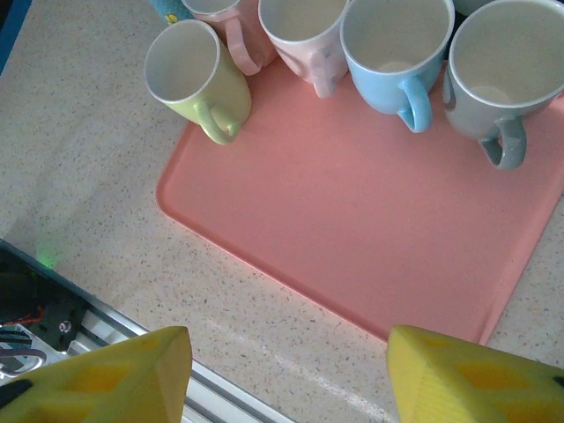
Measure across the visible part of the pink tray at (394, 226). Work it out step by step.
Actual size ≈ 39.8 cm
Edge pixels: (162, 176), (542, 228)
Size in pixels = √((542 - 162)² + (228 - 176)²) = 384 px
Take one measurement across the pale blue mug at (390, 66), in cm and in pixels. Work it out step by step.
Actual size ≈ 6.8 cm
Edge pixels: (349, 66), (441, 66)
Size in pixels = 441 - 349 = 92 px
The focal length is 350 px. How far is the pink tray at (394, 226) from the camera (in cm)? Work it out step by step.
Depth = focal length · actual size / size in pixels = 350 · 39.8 / 384 = 36.3 cm
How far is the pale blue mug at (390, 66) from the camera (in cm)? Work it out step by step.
Depth = focal length · actual size / size in pixels = 350 · 6.8 / 92 = 25.9 cm
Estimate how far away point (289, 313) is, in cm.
35.7
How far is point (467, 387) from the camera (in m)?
0.061
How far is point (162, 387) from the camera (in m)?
0.073
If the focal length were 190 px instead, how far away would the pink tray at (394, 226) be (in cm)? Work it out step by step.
Depth = focal length · actual size / size in pixels = 190 · 39.8 / 384 = 19.7 cm
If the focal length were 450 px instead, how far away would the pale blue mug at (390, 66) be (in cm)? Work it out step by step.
Depth = focal length · actual size / size in pixels = 450 · 6.8 / 92 = 33.3 cm
